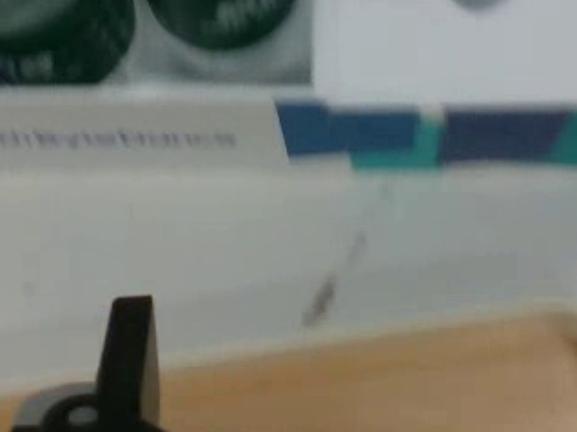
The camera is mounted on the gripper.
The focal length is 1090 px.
At what distance from the camera does the point at [233, 129] appear, in millimeters? Roughly is fine. Leave out the unit.
=> 384
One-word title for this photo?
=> Closeup
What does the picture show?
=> A blurry close-up shows a white surface with blue and teal patches and faint lettering, dark green round objects above it, a tan wood-like surface below and a black part at the lower left.
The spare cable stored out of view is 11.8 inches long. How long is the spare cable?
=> The spare cable is 11.8 inches long.
please estimate depth for the point at [450, 392]
Answer in millimeters. Roughly is fine. Leave out the unit.
=> 400
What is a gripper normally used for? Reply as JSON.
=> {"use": "grasping and holding objects"}
Compute the depth of point [17, 322] in camera coordinates. Answer in millimeters. Roughly is fine. Leave out the unit.
=> 421
